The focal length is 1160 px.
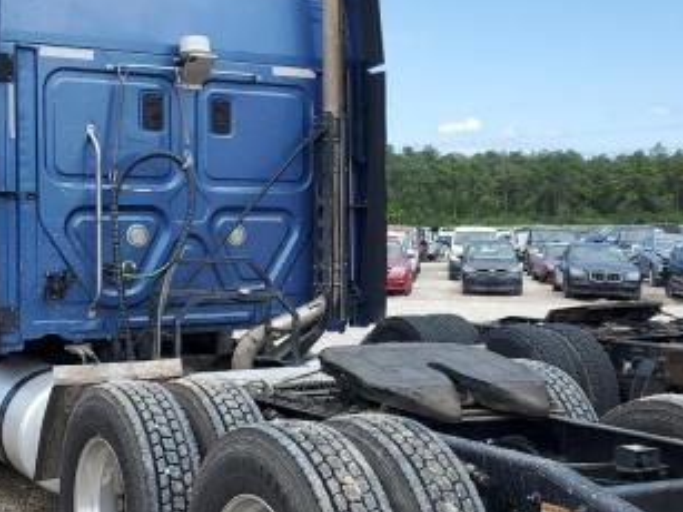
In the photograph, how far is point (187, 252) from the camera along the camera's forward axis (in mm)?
6392

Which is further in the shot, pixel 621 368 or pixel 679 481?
pixel 621 368

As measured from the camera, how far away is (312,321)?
21.5ft

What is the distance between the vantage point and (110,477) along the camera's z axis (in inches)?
190

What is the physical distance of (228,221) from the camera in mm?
6483

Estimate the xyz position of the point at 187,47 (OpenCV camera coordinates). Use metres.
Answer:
(-0.81, -1.10, 6.16)

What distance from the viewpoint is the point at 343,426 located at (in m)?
3.64

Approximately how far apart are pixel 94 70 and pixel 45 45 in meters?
0.28

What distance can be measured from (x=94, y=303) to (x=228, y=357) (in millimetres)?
882

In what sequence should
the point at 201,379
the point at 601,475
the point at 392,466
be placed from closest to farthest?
the point at 392,466, the point at 601,475, the point at 201,379

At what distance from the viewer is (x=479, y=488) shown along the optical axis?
11.9ft

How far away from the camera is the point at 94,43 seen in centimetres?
609

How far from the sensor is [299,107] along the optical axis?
6655 millimetres

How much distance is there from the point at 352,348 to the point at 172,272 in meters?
1.85

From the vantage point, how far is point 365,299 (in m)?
6.91

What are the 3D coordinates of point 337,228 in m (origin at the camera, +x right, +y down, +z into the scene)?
(-0.03, -0.16, 6.59)

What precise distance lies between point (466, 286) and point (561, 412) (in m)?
25.5

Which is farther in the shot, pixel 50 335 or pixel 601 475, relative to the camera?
pixel 50 335

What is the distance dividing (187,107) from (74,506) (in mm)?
2397

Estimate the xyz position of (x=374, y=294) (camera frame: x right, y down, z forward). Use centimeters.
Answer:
(20, 23, 690)

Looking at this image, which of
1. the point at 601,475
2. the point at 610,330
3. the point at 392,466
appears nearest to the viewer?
the point at 392,466

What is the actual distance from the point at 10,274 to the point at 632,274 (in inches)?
917

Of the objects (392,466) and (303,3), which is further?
(303,3)
